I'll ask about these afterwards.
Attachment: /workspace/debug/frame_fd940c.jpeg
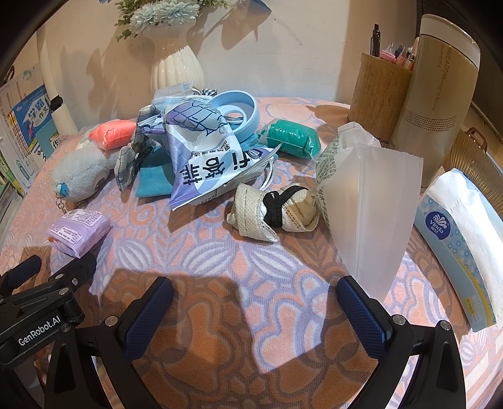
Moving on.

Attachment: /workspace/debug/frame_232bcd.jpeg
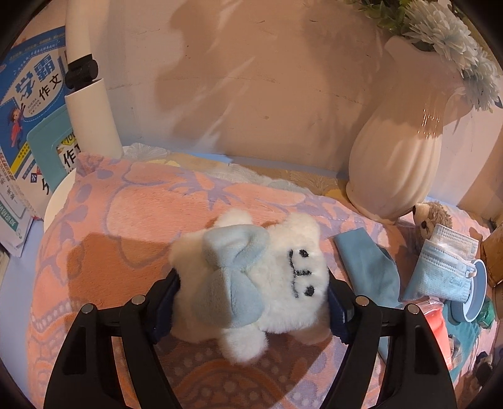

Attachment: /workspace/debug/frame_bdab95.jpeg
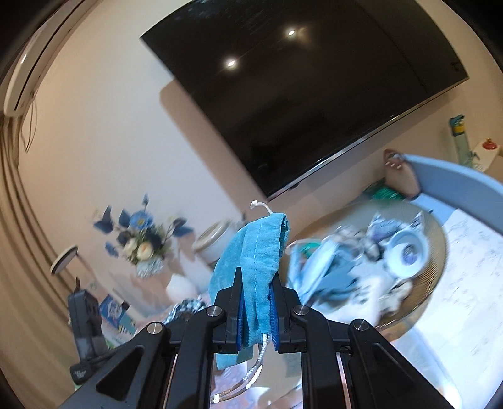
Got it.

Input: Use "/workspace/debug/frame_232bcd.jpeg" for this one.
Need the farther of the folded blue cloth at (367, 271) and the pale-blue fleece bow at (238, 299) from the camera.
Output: the folded blue cloth
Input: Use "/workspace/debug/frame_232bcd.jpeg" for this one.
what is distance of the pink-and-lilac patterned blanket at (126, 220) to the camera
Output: 11.9 centimetres
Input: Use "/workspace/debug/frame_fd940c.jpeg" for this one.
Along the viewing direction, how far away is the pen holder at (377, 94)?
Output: 15.2 centimetres
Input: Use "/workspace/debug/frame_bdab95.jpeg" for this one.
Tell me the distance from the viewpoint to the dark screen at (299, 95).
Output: 31.4 centimetres
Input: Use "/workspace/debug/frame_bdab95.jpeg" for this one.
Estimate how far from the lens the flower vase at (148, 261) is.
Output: 47.9 centimetres
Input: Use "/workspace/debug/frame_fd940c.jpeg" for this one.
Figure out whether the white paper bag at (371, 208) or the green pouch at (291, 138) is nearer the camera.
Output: the white paper bag
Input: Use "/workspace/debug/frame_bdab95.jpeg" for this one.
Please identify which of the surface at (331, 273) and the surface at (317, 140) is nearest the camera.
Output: the surface at (331, 273)
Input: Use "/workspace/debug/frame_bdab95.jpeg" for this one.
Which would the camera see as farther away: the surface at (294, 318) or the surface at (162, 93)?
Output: the surface at (162, 93)
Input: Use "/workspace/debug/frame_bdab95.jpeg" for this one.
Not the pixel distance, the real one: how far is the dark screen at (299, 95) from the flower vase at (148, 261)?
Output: 55.2 centimetres
